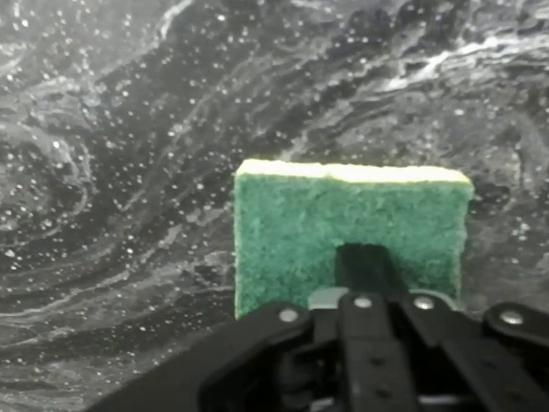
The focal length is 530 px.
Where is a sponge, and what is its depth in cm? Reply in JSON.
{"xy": [344, 214], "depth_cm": 16.3}
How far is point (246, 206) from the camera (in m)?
0.17
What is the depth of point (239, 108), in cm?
16.6
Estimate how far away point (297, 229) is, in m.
0.17
